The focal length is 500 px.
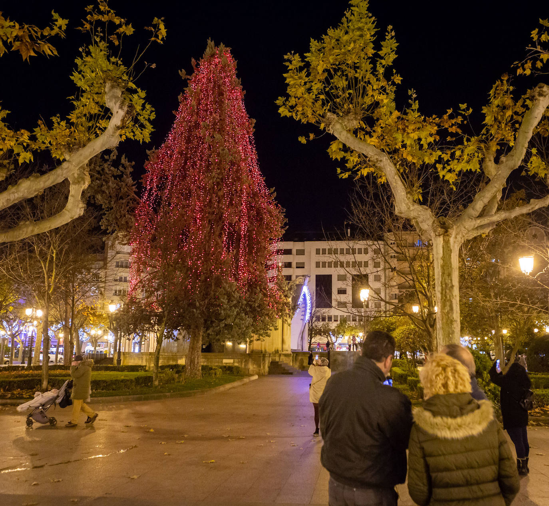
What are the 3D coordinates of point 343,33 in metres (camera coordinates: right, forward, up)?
(1.42, 10.18, 4.51)

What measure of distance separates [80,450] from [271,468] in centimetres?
346

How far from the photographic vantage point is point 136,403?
15828 mm

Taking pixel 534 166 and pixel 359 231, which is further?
pixel 359 231

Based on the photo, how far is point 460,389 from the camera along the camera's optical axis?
288 cm

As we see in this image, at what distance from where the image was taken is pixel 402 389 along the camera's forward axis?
20.2m

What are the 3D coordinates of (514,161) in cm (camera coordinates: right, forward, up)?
(450, 930, 171)

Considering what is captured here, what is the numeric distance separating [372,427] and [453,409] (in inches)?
19.1

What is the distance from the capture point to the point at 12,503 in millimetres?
5531

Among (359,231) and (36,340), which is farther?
(36,340)

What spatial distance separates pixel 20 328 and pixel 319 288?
4471 cm

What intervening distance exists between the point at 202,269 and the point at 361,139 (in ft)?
49.3

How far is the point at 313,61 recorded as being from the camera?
10.3m

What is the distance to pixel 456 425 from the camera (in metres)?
2.77

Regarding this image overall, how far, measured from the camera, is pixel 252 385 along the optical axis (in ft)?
80.4

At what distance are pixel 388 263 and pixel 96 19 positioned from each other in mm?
10445

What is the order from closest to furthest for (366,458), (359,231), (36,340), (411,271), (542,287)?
(366,458) → (411,271) → (359,231) → (542,287) → (36,340)

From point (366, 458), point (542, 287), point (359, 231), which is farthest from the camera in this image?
point (542, 287)

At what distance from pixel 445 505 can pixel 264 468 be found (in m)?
5.09

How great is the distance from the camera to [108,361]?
45125 millimetres

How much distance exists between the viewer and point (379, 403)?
117 inches

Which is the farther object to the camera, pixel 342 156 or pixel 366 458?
pixel 342 156

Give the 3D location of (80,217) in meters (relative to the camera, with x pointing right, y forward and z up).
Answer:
(-10.86, 27.81, 2.01)
